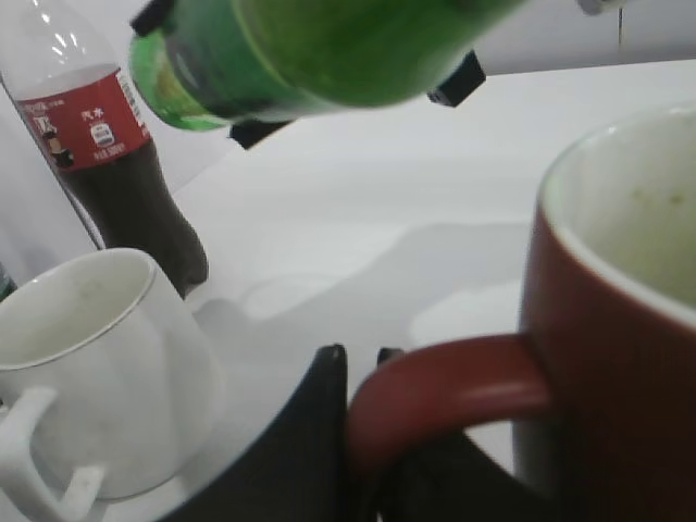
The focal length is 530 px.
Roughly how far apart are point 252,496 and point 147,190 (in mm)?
320

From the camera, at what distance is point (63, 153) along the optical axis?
0.322 m

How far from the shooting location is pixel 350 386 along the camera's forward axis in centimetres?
28.1

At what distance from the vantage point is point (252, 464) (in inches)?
2.89

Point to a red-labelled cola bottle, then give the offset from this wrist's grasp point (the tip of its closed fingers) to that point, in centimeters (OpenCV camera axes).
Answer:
[103, 152], offset (-15.1, -8.6, 20.7)

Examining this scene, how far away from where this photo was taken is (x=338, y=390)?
0.096m

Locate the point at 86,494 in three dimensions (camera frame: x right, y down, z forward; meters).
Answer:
(-0.111, 0.107, 0.229)

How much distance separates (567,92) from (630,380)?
553mm

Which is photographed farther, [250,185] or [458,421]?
[250,185]

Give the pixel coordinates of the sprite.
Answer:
(326, 50)

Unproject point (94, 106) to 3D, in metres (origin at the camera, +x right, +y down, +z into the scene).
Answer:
(-0.149, -0.080, 0.317)

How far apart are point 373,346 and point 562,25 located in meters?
0.556

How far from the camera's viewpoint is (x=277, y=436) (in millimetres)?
81

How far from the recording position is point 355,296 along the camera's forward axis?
0.345m

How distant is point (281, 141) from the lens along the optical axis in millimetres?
620

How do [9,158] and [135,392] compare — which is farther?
[9,158]

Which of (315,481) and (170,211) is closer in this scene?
(315,481)

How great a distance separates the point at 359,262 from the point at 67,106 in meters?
0.203

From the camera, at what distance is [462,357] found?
0.075m
